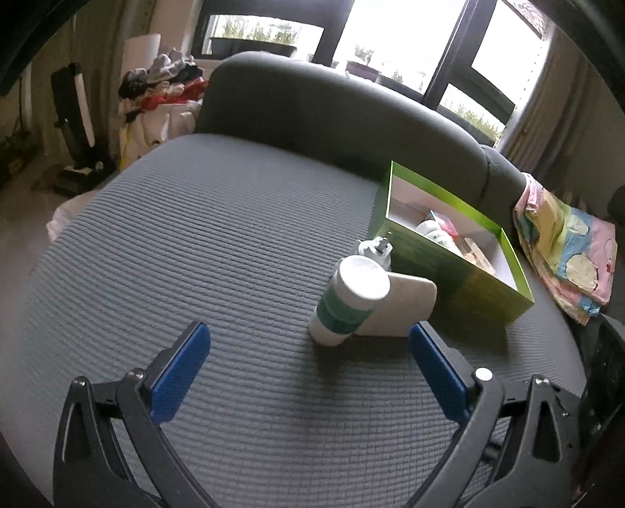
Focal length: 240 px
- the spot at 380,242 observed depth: 23.4 cm
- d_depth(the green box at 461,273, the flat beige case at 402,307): 4.4 cm
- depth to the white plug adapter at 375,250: 22.8 cm
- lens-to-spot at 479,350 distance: 23.7 cm
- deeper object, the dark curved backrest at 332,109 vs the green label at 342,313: the dark curved backrest
